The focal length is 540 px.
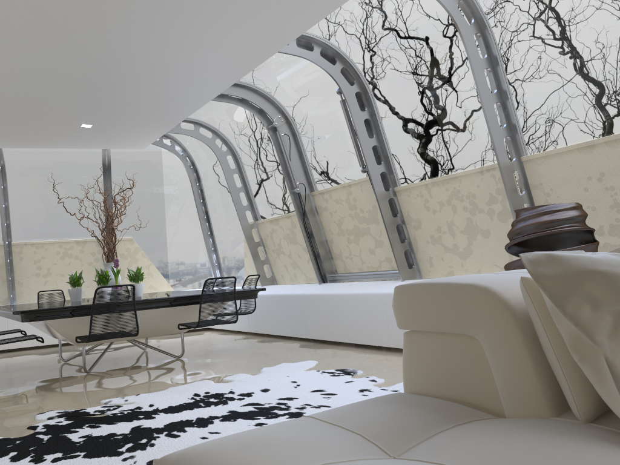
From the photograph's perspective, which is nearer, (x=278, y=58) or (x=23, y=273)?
(x=278, y=58)

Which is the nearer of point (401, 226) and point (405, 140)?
point (405, 140)

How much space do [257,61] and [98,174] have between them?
499cm

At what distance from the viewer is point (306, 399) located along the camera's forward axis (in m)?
3.80

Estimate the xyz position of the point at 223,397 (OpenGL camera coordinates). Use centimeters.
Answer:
(-65, -124, -405)

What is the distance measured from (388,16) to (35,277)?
23.3 ft

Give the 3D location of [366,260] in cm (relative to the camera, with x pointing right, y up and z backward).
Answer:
(68, -34, -655)

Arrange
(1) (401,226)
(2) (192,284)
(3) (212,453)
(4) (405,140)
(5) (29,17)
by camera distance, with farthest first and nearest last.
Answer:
(2) (192,284), (1) (401,226), (4) (405,140), (5) (29,17), (3) (212,453)

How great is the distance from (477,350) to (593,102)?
3.15 m

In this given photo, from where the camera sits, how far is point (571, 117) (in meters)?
4.18

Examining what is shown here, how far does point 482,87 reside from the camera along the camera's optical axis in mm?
4408

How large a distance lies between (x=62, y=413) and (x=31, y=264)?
5.66m

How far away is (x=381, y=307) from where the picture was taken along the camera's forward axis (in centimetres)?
569

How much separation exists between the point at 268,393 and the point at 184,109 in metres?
3.65

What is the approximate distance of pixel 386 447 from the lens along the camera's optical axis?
4.45 ft

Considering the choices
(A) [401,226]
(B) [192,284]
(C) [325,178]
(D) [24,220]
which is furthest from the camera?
(B) [192,284]

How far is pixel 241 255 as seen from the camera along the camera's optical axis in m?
9.18

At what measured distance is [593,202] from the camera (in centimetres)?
419

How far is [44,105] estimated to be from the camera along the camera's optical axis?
19.0 feet

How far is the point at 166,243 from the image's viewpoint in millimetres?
9582

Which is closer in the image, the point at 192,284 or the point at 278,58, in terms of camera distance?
the point at 278,58

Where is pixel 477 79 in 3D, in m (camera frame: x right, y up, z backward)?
(1.37, 1.25, -4.38)

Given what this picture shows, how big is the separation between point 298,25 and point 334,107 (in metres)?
1.92
